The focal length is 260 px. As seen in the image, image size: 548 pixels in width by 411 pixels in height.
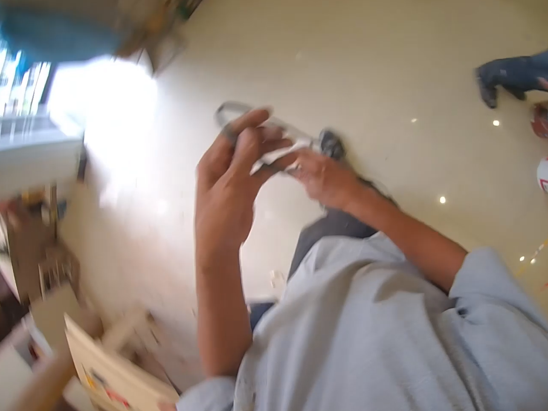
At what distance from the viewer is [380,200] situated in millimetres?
403

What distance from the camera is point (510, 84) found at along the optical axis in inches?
32.46

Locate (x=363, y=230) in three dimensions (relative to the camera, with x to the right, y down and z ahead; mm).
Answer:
(210, 61, 588)

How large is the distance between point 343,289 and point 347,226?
27.4cm

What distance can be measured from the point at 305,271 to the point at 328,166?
251 millimetres

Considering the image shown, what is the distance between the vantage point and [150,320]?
5.997 ft

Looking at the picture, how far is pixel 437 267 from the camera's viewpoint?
14.40 inches

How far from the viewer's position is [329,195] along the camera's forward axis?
42.4 centimetres

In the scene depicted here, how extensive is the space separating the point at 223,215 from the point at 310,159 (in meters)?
0.226

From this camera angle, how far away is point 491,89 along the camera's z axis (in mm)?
987

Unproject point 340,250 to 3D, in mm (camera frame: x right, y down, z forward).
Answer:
(138, 96, 533)

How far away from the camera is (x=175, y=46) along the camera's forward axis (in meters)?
1.224

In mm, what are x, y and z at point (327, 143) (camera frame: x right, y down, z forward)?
(256, -306, 1244)

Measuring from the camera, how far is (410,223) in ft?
1.253

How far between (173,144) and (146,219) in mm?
532

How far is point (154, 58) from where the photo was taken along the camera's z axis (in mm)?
1255

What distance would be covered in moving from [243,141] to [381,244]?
0.385m
